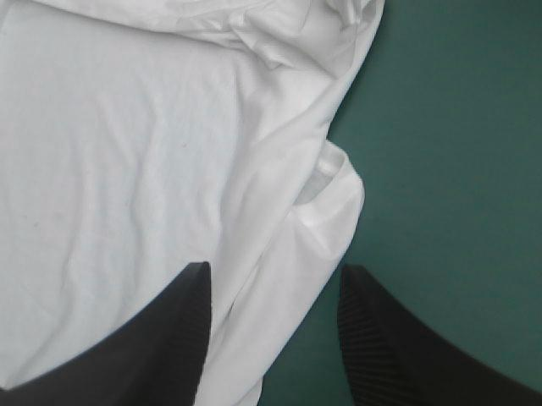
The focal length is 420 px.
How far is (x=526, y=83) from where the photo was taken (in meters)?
0.353

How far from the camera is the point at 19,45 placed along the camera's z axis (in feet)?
1.498

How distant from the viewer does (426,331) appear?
0.083m

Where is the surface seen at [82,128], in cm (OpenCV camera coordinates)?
(-18.9, -5.6, 42.5)

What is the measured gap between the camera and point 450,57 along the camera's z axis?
0.369m

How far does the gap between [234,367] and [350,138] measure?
0.221m

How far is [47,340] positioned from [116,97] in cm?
23.9

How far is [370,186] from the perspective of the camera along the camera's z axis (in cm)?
36.2

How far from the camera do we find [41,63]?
1.467ft

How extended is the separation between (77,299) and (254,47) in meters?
0.289

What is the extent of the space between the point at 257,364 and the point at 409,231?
0.552 ft

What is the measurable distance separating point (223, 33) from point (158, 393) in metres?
0.387

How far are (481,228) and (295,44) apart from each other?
0.229 metres

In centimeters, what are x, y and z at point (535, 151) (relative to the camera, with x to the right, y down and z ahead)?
(21.5, -2.6, 34.2)

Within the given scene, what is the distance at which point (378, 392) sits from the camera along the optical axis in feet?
0.275

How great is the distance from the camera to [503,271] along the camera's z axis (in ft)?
1.086

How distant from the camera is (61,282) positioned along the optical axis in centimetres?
39.8

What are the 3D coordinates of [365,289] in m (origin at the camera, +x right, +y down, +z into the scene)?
(0.023, 0.026, 0.101)
